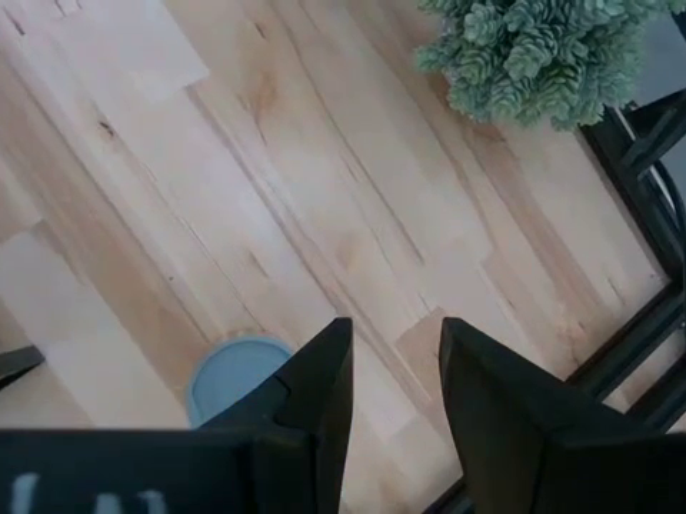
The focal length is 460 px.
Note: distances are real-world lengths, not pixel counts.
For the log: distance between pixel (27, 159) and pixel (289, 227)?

around 15.7 cm

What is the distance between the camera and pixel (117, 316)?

around 27.7 cm

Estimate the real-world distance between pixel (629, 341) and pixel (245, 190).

around 30.0 cm

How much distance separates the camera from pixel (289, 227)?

around 30.5 cm

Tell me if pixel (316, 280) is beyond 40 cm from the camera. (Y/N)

N

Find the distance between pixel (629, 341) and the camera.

around 33.9 cm

